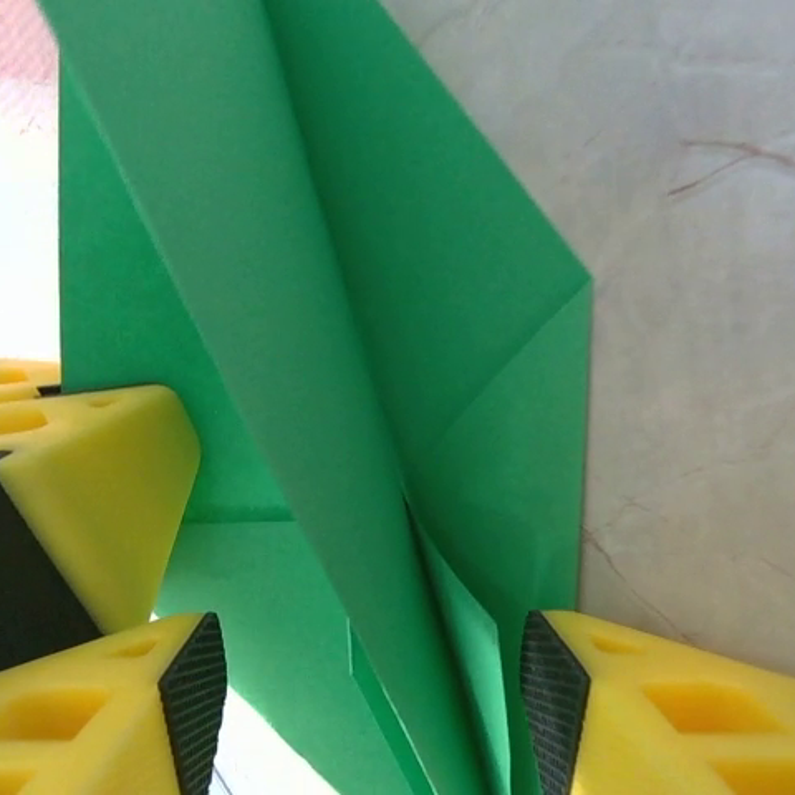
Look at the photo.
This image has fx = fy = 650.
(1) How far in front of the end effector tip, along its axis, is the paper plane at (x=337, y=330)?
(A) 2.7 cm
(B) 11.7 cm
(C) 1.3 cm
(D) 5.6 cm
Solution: A
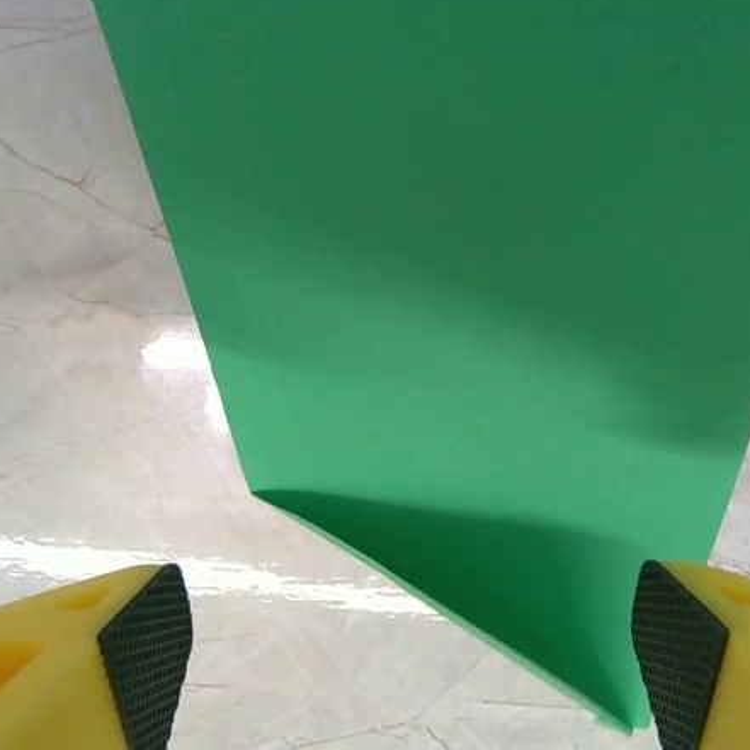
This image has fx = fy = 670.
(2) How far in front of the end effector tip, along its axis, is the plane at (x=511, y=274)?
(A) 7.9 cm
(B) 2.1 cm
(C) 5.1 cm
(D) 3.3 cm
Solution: C
